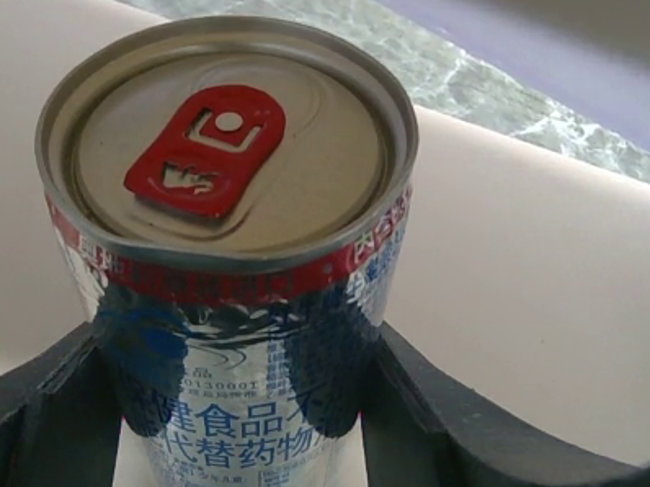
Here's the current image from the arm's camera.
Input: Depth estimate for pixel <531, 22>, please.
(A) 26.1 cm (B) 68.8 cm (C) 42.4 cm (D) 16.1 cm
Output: (C)
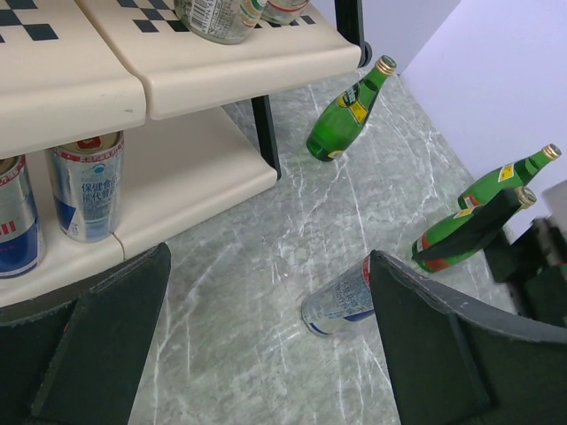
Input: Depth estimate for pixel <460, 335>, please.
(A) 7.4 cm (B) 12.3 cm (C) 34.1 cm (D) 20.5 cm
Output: (A)
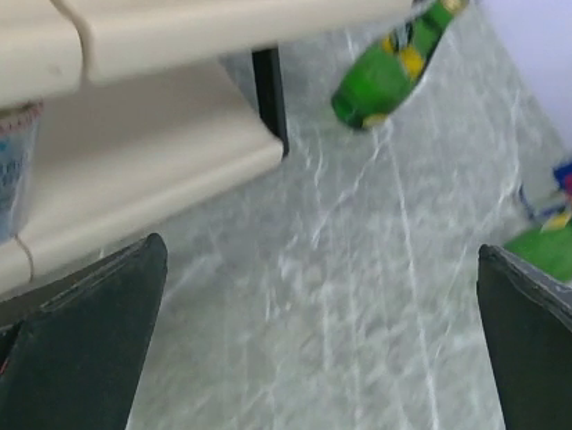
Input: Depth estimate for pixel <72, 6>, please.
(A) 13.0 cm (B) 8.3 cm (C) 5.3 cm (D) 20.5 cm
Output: (D)
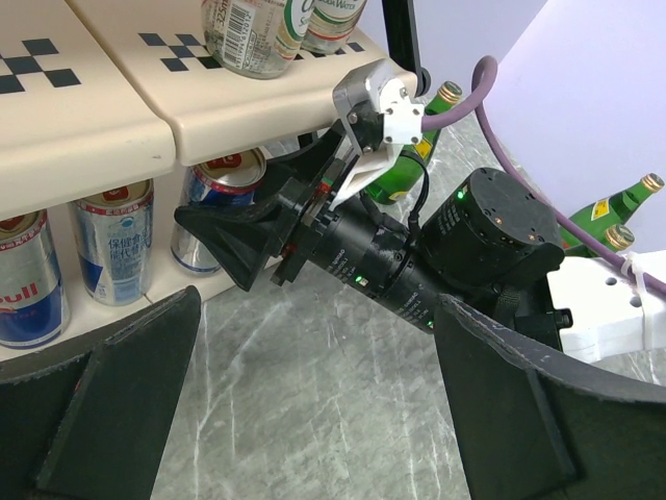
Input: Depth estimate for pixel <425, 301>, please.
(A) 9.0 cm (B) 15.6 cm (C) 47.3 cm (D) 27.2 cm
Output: (D)
